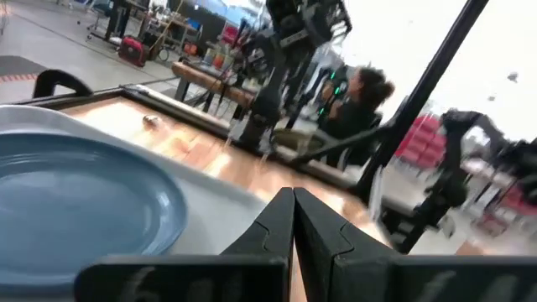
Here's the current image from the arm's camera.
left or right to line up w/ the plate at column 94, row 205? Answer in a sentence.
Relative to the end effector, the plate at column 94, row 205 falls on the left.

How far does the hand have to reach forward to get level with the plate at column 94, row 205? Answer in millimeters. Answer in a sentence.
In the pointing direction, the distance still to close between the jaws and the plate at column 94, row 205 is 180mm.

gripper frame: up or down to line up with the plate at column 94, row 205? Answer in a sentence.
For pointing at the plate at column 94, row 205, the required vertical shift in the tool frame is down.

